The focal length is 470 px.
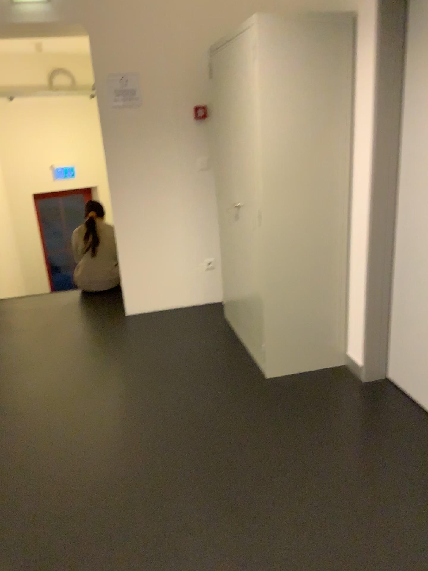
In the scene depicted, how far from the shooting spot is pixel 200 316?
3.82 meters

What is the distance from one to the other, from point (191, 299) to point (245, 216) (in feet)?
4.73

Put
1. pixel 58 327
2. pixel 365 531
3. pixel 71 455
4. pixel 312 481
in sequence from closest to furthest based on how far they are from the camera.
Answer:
1. pixel 365 531
2. pixel 312 481
3. pixel 71 455
4. pixel 58 327

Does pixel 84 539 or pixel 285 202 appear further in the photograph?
pixel 285 202

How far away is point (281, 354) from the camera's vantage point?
2766 millimetres

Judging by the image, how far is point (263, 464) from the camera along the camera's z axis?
2088 mm

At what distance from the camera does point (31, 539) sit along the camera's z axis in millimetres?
1769

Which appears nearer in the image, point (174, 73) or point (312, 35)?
point (312, 35)

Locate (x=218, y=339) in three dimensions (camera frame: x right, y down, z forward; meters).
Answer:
(0.04, 0.43, 3.38)

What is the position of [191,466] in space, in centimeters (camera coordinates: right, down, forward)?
(-9, 83, 210)

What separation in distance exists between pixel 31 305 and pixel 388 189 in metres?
3.27

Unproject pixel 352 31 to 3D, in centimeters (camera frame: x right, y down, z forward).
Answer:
(68, -122, 233)

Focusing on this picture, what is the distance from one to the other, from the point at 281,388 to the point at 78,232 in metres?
2.62

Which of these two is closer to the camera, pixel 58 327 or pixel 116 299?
pixel 58 327

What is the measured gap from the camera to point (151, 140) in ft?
11.6

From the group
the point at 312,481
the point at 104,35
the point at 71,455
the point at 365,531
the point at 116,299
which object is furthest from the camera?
the point at 116,299

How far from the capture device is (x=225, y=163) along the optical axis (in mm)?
2918

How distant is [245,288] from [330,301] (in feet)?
1.64

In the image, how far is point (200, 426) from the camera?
2.39 m

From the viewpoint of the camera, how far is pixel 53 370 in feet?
9.99

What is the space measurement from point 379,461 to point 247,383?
889mm

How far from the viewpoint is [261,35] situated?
2.27 m

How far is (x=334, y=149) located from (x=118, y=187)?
1735 millimetres
